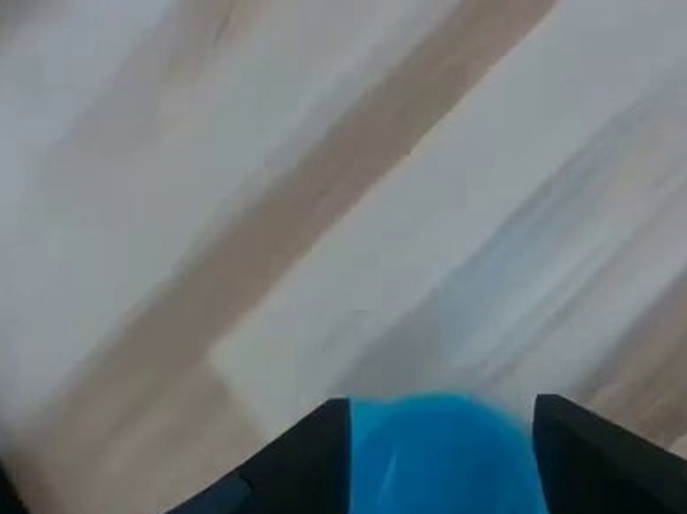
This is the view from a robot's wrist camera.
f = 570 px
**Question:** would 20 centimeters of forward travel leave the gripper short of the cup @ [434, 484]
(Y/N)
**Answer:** N

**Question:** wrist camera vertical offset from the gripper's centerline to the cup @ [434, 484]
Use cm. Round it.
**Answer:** 8 centimeters down relative to the gripper axis.

